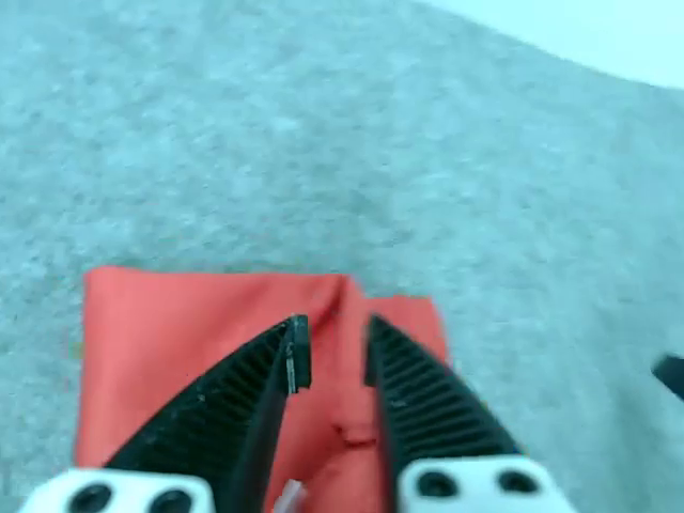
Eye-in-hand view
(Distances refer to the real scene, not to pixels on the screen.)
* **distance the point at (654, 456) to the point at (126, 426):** 11 in
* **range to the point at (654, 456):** 11 in
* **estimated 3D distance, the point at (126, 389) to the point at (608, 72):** 15 in
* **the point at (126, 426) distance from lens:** 7 in
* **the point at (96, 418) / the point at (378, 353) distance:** 5 in
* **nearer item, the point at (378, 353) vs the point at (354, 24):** The point at (378, 353)
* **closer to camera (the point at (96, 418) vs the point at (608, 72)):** The point at (96, 418)
